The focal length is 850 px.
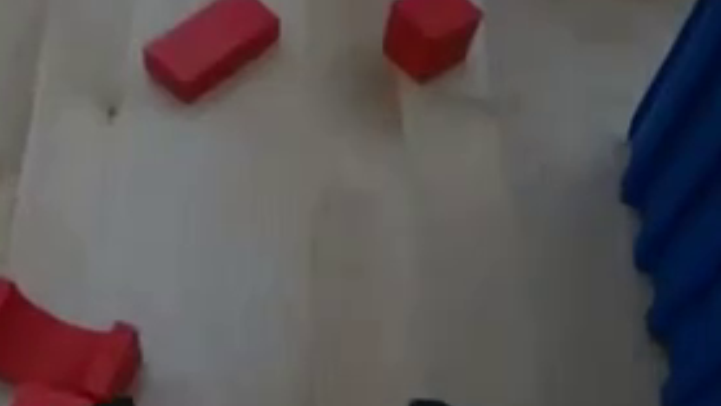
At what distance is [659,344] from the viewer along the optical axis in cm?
36.4

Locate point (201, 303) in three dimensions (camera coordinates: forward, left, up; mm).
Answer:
(342, 65, -41)

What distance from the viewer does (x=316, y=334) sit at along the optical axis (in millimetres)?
343

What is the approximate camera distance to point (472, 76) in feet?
1.405

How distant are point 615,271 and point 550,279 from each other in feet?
0.091

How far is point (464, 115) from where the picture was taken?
415 millimetres

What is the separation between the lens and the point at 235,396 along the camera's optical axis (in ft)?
1.059

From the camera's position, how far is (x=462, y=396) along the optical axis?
0.339m

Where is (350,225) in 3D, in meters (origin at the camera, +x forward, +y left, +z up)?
(0.374, 0.006, -0.010)

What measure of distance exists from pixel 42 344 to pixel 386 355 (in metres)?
0.136

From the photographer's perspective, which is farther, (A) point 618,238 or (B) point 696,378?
(A) point 618,238

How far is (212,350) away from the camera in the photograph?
33.1 centimetres

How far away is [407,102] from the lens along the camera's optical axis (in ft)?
1.358

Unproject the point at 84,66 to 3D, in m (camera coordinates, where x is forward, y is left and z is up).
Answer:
(0.399, 0.133, 0.067)

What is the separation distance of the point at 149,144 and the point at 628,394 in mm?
225

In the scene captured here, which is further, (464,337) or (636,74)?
(636,74)

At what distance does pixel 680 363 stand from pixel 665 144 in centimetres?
8.5

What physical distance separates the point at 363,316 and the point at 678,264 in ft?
0.390

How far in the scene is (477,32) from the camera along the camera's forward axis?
44.4 centimetres

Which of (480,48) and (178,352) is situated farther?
(480,48)

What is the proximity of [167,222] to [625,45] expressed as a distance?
241mm
